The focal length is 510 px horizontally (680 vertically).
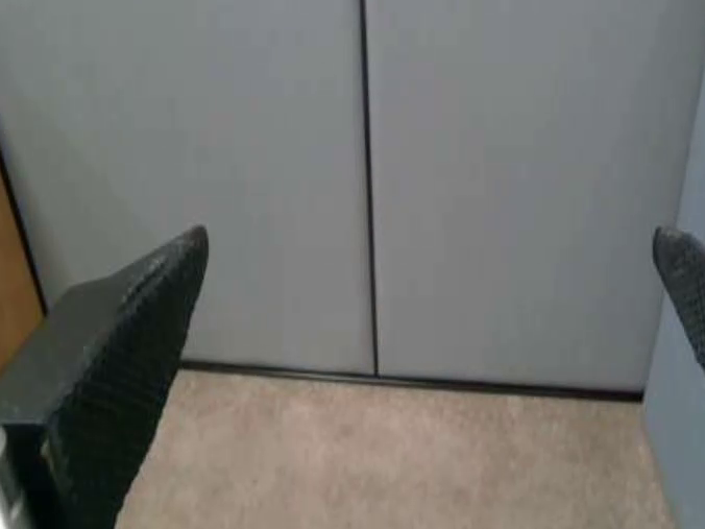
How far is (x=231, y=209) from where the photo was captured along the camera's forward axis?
0.742 metres

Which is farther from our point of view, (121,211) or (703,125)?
(121,211)

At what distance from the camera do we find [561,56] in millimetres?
561

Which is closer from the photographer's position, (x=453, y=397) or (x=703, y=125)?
(x=703, y=125)

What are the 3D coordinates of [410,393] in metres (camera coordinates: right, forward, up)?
(0.093, 0.810, -0.153)

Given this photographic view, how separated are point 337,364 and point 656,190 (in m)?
0.500

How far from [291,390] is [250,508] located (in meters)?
0.184

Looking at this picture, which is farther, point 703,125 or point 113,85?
point 113,85

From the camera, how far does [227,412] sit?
0.806 metres

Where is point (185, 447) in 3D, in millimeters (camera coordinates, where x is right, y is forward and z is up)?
(-240, 756, -196)

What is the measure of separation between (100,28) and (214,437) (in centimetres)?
44.7

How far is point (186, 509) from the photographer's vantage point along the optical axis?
0.677m

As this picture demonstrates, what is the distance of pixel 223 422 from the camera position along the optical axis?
0.791m

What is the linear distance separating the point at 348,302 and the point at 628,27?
1.509 ft

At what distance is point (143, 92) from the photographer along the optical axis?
687mm

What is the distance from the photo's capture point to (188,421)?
79.5 centimetres

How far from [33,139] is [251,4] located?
1.241ft

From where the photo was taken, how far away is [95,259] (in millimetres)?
826

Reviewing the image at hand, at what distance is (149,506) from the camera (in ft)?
2.244

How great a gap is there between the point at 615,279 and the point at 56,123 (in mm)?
792

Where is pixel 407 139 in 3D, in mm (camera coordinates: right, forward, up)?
(71, 645, 121)
